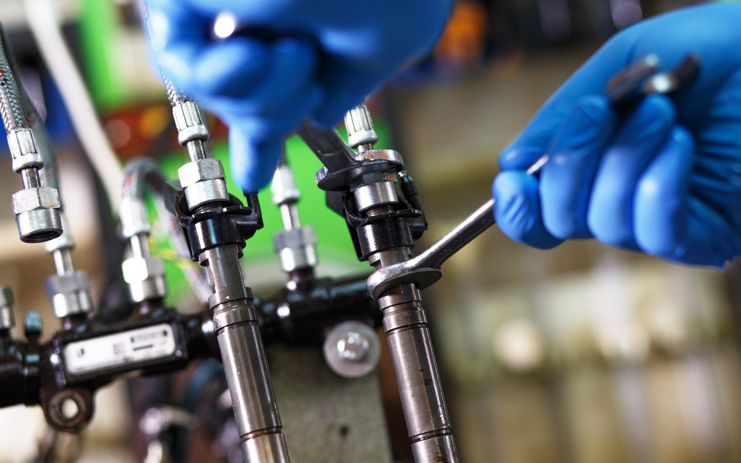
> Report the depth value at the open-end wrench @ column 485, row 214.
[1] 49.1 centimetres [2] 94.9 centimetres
[1]
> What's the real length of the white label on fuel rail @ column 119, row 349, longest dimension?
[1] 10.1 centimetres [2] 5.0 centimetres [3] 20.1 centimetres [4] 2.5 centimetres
[2]
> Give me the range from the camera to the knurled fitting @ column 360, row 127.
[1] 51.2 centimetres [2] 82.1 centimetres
[1]
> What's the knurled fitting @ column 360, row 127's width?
1.0 centimetres
